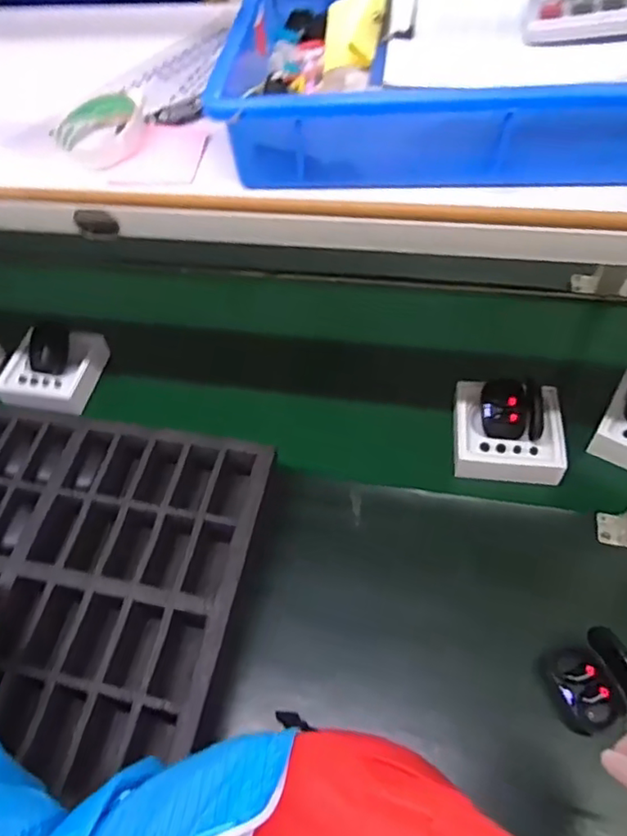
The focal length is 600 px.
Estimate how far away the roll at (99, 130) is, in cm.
55.2
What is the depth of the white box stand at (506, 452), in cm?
81.9
